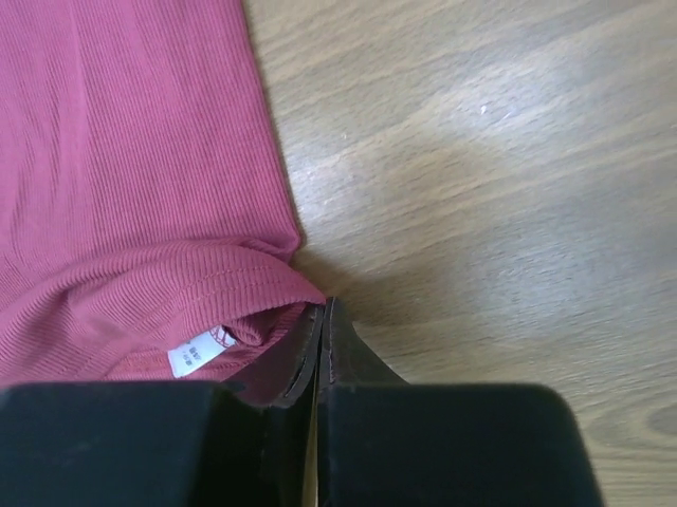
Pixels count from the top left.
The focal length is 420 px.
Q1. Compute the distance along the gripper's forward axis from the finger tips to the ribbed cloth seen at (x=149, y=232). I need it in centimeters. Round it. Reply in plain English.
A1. The remaining forward travel before the fingers are even with the ribbed cloth seen at (x=149, y=232) is 3 cm.

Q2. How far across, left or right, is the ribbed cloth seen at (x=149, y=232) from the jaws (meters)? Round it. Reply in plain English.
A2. The left/right gap between the gripper fingers and the ribbed cloth seen at (x=149, y=232) measures 0.07 m left.

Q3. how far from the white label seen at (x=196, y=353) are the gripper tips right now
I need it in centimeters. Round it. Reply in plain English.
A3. The white label seen at (x=196, y=353) is located 5 cm from the end effector's fingertips.

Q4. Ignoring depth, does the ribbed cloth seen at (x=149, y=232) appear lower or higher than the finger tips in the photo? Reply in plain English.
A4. In the photo, the ribbed cloth seen at (x=149, y=232) appears higher than the finger tips.

